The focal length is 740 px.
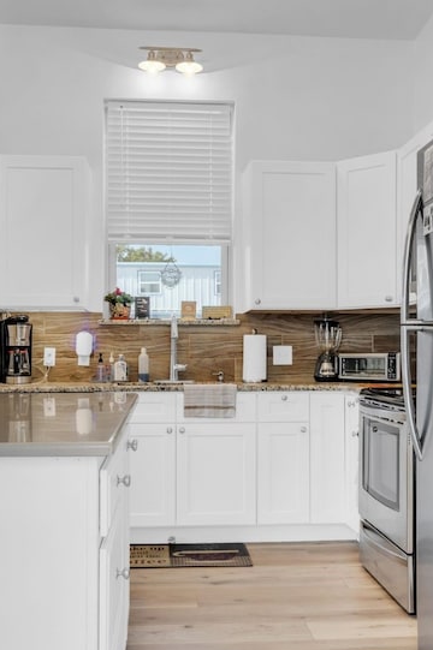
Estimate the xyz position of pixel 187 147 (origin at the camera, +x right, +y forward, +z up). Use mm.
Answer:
(-193, 4943, 1168)

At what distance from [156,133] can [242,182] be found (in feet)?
2.25

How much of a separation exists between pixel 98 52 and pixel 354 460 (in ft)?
9.88

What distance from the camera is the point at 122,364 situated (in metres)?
4.59

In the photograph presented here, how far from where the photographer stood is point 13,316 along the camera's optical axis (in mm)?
4620

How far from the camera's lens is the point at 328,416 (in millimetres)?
4175

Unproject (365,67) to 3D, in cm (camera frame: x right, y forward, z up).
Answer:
(98, 494, 169)

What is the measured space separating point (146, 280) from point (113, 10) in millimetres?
1648

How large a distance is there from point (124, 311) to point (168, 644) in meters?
2.43

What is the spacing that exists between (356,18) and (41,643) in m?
4.20

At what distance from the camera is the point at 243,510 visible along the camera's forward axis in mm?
4126

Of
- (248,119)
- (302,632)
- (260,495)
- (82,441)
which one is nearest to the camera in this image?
(82,441)

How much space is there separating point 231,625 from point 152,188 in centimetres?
296

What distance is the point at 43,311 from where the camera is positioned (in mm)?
4687

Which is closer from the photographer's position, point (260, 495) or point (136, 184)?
point (260, 495)

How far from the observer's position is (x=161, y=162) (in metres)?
4.93

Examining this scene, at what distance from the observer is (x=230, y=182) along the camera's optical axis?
4.96 metres

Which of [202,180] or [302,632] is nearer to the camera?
[302,632]

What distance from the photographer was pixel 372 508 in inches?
142

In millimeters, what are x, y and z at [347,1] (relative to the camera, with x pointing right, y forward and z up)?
(764, 4417, 1888)

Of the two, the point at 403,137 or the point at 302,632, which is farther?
the point at 403,137

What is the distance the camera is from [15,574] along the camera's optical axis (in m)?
1.52

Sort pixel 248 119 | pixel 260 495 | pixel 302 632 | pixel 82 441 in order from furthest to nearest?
1. pixel 248 119
2. pixel 260 495
3. pixel 302 632
4. pixel 82 441
